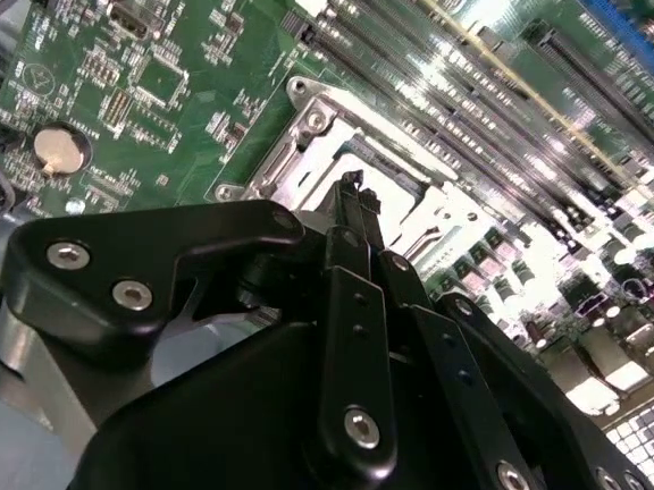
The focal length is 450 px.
Between the point at (x=543, y=286) and the point at (x=84, y=92), the one closer to the camera is the point at (x=84, y=92).
Relative to the camera, the point at (x=516, y=280) sits at a depth of 219 mm.
From the lens, the point at (x=250, y=177) is about 191 mm away.
